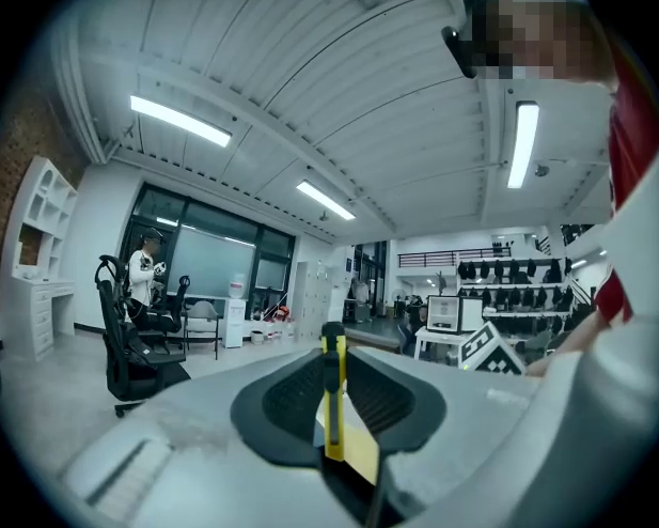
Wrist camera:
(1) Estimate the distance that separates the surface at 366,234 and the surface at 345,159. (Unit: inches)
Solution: Roughly 92.8 inches
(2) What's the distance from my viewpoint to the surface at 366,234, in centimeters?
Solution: Roughly 405.7 centimeters
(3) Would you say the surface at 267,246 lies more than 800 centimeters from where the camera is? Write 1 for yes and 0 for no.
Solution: 0
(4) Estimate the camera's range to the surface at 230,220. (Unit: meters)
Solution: Roughly 3.043 meters
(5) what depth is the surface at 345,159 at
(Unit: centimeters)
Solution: Roughly 190.8 centimeters
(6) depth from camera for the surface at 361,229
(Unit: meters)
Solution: Roughly 4.084 meters
